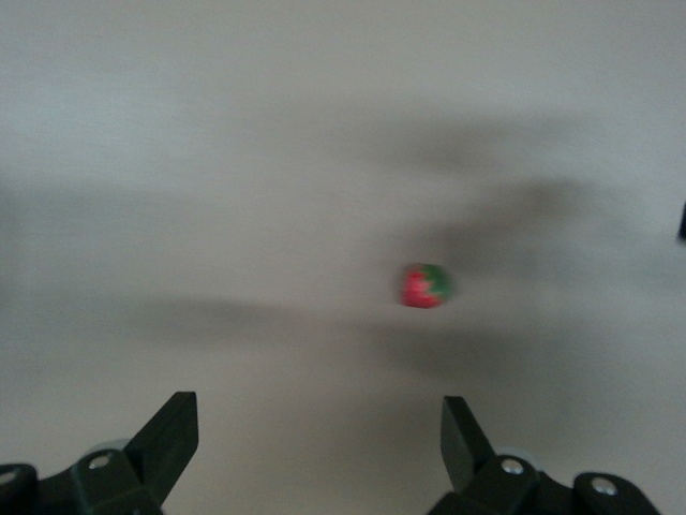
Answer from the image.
Query: Along the viewing direction, how far away is the surface at column 477, row 143 (millimeters)?
Result: 299 millimeters
Query: Give the depth of the surface at column 121, row 454 relative to the camera. (in millimeters)
Result: 109 millimeters
Query: For this image, determine the depth of the surface at column 393, row 61. (in millimeters)
Result: 286 millimeters
Query: The surface at column 208, row 475 from the surface at column 477, row 143, distance (millimeters)?
Result: 331 millimeters
Query: Distance from camera: which is greater, the surface at column 121, row 32 or the surface at column 208, row 475?
Result: the surface at column 208, row 475
Query: Check whether the distance from the camera to the surface at column 87, row 262 exceeds 400 millimeters.
Result: no
